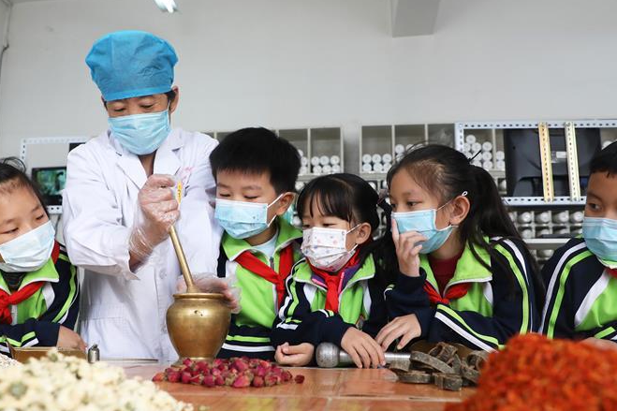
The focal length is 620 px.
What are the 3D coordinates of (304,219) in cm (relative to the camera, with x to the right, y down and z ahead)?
(-1, 4, 194)

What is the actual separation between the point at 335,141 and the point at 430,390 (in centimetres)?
383

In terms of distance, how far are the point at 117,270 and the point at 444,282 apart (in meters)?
0.98

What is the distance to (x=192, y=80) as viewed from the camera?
16.6ft

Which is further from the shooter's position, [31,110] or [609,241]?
[31,110]

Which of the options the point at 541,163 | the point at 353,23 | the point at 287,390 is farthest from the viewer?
the point at 353,23

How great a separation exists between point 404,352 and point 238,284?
557 mm

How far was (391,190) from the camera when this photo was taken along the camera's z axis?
6.38ft

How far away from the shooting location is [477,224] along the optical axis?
196cm

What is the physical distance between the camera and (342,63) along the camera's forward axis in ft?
16.1

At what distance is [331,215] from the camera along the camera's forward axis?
191 centimetres

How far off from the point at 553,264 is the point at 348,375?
3.18ft

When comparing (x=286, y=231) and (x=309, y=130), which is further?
(x=309, y=130)

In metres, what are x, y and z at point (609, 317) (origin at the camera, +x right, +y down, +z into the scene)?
(0.84, 0.31, 1.75)

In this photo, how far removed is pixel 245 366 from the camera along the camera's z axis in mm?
1078

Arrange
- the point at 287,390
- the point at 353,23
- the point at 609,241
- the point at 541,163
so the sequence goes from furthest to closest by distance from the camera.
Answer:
the point at 353,23 > the point at 541,163 > the point at 609,241 > the point at 287,390

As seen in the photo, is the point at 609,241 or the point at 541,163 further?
the point at 541,163

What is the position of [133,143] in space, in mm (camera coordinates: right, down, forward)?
(-563, -198, 1989)

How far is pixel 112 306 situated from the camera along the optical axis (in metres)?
1.94

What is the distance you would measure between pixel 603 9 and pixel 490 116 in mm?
1174

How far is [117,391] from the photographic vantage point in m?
0.67

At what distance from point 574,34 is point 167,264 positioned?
405 centimetres

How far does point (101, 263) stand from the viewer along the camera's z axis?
5.62 feet
